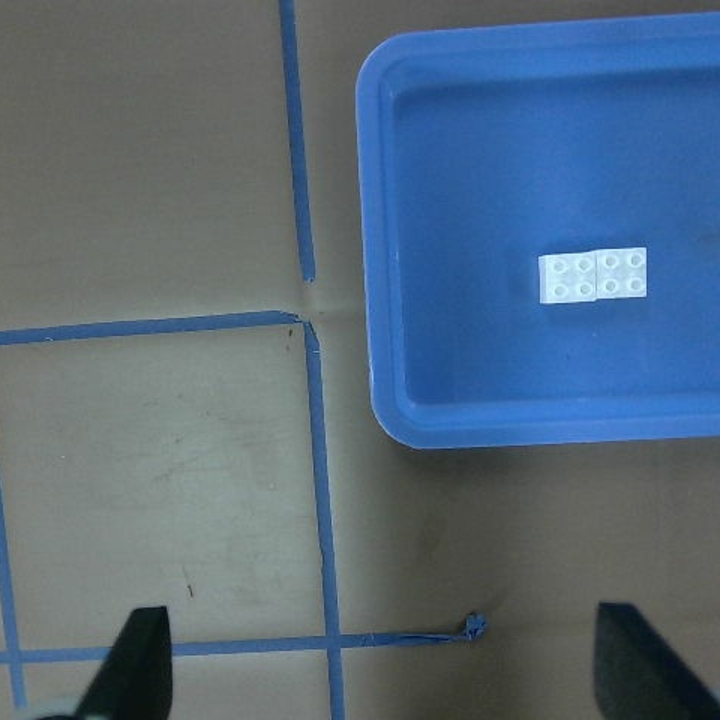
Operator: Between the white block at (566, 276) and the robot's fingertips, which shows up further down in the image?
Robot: The robot's fingertips are further down in the image.
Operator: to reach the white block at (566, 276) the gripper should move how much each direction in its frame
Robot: Should be 5.4 inches right, 3.1 inches up and 12.1 inches forward.
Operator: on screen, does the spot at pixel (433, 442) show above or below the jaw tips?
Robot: In the photo, the spot at pixel (433, 442) is above the jaw tips.
